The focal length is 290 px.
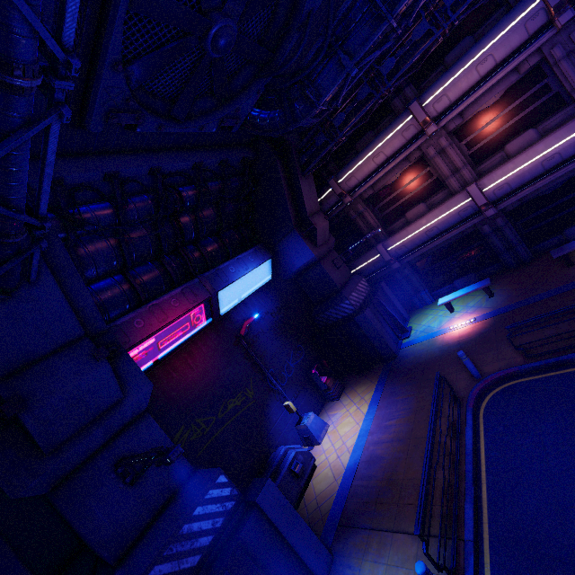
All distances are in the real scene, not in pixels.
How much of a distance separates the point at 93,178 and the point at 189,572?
32.5ft

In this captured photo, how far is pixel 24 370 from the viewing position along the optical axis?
538 centimetres

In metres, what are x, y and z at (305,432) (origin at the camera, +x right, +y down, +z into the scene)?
(0.81, 6.34, 12.57)

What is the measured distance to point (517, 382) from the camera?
8.77 metres

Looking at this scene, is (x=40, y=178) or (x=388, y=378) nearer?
(x=40, y=178)

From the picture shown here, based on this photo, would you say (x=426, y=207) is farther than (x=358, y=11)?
Yes

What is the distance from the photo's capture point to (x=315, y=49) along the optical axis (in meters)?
7.95

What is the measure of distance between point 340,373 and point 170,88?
15012mm

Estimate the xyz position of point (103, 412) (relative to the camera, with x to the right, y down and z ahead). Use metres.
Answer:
(-4.07, 2.78, 6.37)

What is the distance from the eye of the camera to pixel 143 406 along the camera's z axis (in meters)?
7.05

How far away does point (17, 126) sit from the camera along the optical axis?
283cm

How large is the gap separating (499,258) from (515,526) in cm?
1236

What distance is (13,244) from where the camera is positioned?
13.8ft

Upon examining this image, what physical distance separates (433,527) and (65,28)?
10.2m

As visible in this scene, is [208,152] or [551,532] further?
[208,152]

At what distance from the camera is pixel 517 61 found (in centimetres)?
1114

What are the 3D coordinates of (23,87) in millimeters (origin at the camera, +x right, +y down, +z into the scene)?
(-2357, -1787, 2570)

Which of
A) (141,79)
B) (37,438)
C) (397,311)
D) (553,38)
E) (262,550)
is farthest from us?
(397,311)

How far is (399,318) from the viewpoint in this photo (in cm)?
1672

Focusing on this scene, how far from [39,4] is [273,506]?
30.3 feet

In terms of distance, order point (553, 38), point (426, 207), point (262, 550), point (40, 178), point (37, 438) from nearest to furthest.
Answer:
point (40, 178) → point (37, 438) → point (262, 550) → point (553, 38) → point (426, 207)

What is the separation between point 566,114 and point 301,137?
39.9 ft

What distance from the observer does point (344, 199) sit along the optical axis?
16.4 meters
